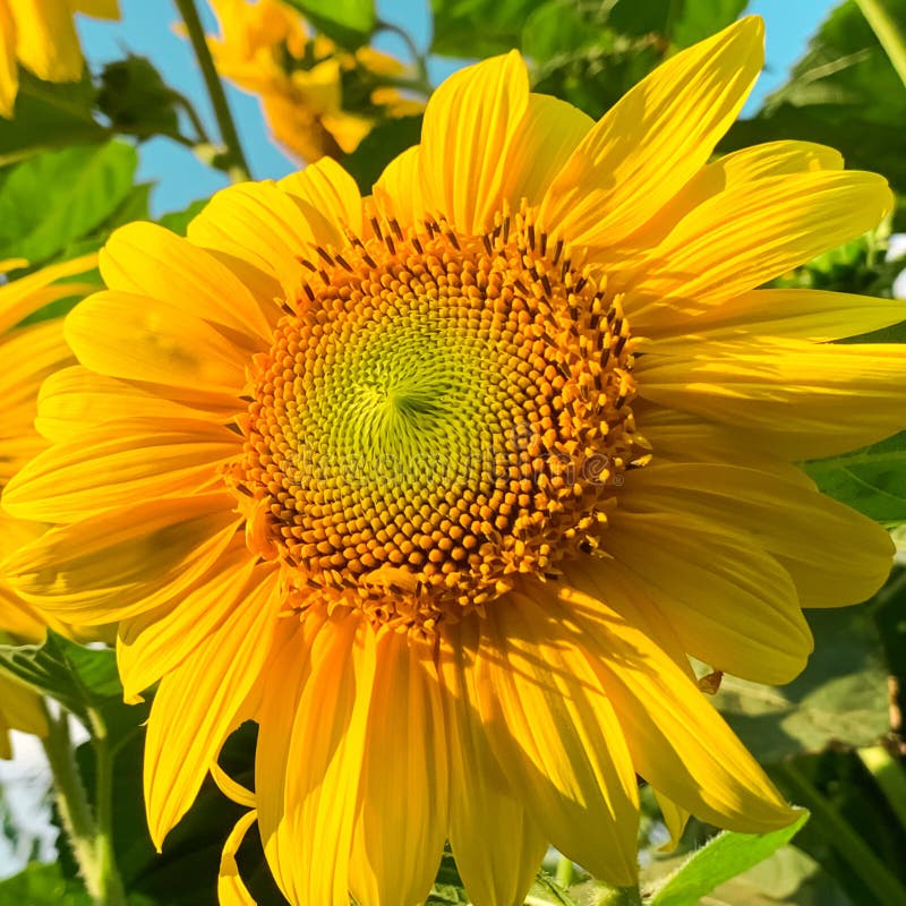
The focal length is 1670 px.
distance from camera to the yellow sunflower petal at (557, 737)? (Unit: cm) Use a full sentence.
From where the picture was taken, the yellow sunflower petal at (557, 737) is about 36.9 cm away.

Camera distance of the sunflower center disc? (Unit: cm) Use a full sentence.
Looking through the camera, the sunflower center disc is about 38.8 cm away.

camera distance: pixel (769, 750) less than pixel (595, 432)? Answer yes or no.
no

What's the depth to pixel (507, 655)? (Unit: cm) Use a full sentence.
Along the camera's viewing axis, pixel (507, 655) is 38.4 cm out.

how far away is pixel (495, 660) from the camera in this shot
(Unit: cm) Use a full sentence.
Pixel (495, 660) appears at a camera distance of 38.4 cm.

Please determine how far apart pixel (507, 655) and the sunflower center disc at (436, 421) are. (Unit: cm) Use a full sentence.
Between pixel (507, 655) and the sunflower center disc at (436, 421), the distance is 5.6 cm.

